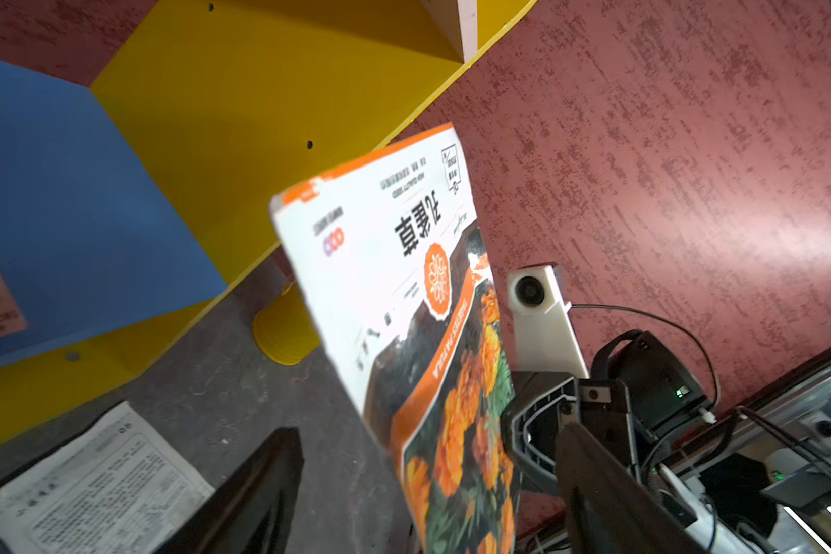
### How would you describe where the bag @ (419, 288) is, relative to the fingers, on all three gripper axes?
Left: 0.3 centimetres, then up: 3.2 centimetres, then forward: 2.3 centimetres

